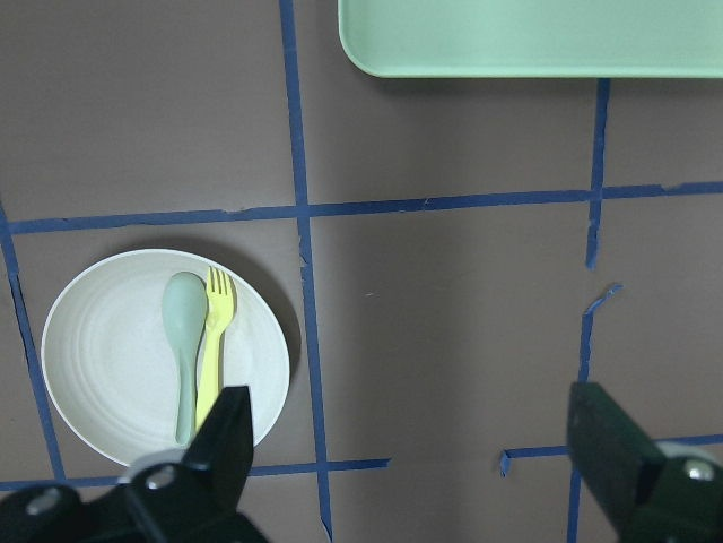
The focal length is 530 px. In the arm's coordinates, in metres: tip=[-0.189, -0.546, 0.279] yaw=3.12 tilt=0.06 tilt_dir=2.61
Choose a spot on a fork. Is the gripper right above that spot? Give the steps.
Fork: at (219, 285)
Where the gripper would land: (374, 237)
Error right in the picture ≈ -0.125 m
Error up in the picture ≈ -0.035 m
Picture right, in the arm's axes = (cos(yaw), sin(yaw)) = (cos(3.12), sin(3.12)) = (-1.000, 0.022)
Picture up, in the arm's axes = (-sin(yaw), cos(yaw)) = (-0.022, -1.000)
Move = error right · picture right + error up · picture up = -0.125 · (-1.000, 0.022) + (-0.035) · (-0.022, -1.000) = (0.126, 0.032) m
Goal = tip + move = (-0.189, -0.546) + (0.126, 0.032) = (-0.063, -0.514) m
Distance to move = √(0.126² + 0.032²) = 0.130 m
Lined up (within 0.02 m)? 0.130 ≥ 0.02, so no
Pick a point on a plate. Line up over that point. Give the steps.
Plate: at (109, 364)
Where the gripper would land: (374, 237)
Error right in the picture ≈ -0.230 m
Error up in the picture ≈ -0.107 m
Picture right, in the arm's axes = (cos(yaw), sin(yaw)) = (cos(3.12), sin(3.12)) = (-1.000, 0.022)
Picture up, in the arm's axes = (-sin(yaw), cos(yaw)) = (-0.022, -1.000)
Move = error right · picture right + error up · picture up = -0.230 · (-1.000, 0.022) + (-0.107) · (-0.022, -1.000) = (0.232, 0.102) m
Goal = tip + move = (-0.189, -0.546) + (0.232, 0.102) = (0.043, -0.444) m
Distance to move = √(0.232² + 0.102²) = 0.253 m
Lined up before moving (within 0.02 m)? 0.253 ≥ 0.02, so no
